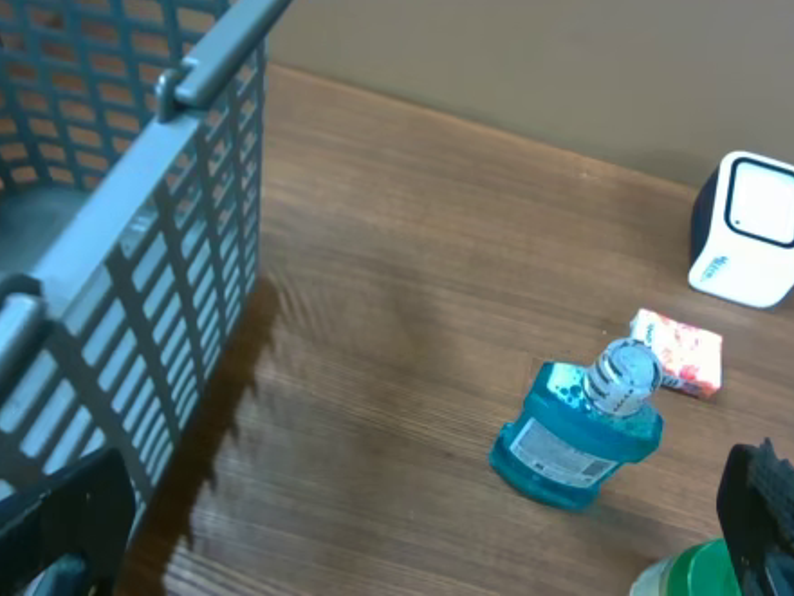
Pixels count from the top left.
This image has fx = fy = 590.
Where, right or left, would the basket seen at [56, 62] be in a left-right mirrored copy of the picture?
right
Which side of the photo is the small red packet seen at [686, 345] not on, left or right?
left
